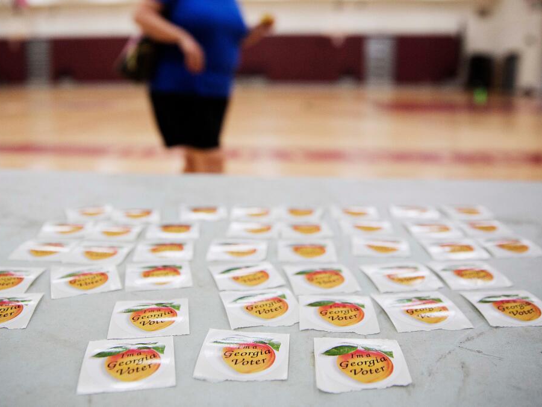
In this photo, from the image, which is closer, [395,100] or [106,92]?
[395,100]

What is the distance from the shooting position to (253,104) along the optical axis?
7.90 meters

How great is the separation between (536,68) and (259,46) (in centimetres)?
644

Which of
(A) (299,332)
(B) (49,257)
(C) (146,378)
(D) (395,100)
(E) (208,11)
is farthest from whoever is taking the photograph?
(D) (395,100)

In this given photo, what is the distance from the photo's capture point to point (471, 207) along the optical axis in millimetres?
831

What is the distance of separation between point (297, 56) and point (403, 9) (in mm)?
2919

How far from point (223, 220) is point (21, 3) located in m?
13.1

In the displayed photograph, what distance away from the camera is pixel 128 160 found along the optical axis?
3.08m

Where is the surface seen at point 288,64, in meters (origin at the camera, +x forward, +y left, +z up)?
(13.09, -0.46, 3.77)

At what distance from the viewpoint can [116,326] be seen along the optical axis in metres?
0.43

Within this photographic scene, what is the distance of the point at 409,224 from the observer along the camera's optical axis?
2.41ft

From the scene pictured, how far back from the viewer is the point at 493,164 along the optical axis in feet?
10.1

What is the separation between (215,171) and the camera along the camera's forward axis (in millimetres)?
1626

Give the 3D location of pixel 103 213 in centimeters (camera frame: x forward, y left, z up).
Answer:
(75, 27, -2)

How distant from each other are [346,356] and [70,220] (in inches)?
19.5

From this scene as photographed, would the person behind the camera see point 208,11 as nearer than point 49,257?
No

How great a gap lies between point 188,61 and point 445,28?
13020mm

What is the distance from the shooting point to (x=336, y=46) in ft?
42.2

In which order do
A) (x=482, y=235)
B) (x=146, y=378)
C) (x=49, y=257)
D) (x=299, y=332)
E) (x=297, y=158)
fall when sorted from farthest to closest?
(x=297, y=158), (x=482, y=235), (x=49, y=257), (x=299, y=332), (x=146, y=378)

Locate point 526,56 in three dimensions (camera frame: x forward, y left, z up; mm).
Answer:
(10929, -5561, 3203)

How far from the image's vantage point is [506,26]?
11847 millimetres

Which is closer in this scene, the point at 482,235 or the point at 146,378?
the point at 146,378

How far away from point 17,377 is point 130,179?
68 centimetres
